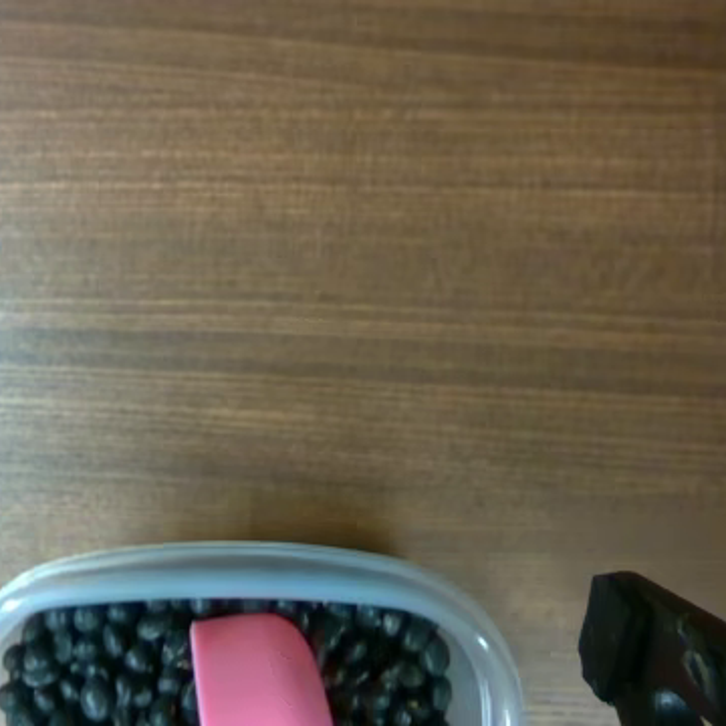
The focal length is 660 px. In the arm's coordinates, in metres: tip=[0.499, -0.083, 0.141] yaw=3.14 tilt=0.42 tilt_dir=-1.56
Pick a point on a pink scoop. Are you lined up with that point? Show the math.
Pink scoop: pixel (259, 684)
Spot straight below the gripper: (289, 449)
Error right in the image ≈ -0.008 m
Error up in the image ≈ -0.054 m
Image right, in the arm's axes = (cos(yaw), sin(yaw)) = (cos(3.14), sin(3.14)) = (-1.000, 0.002)
Image up, in the arm's axes = (-sin(yaw), cos(yaw)) = (-0.002, -1.000)
Move = error right * image right + error up * image up = -0.008 * (-1.000, 0.002) + (-0.054) * (-0.002, -1.000) = (0.008, 0.054) m
Goal = tip + move = (0.499, -0.083) + (0.008, 0.054) = (0.507, -0.029) m
Length of the move = sqrt(0.008^2 + 0.054^2) = 0.055 m
Lined up (within 0.02 m)? 0.055 >= 0.02, so no
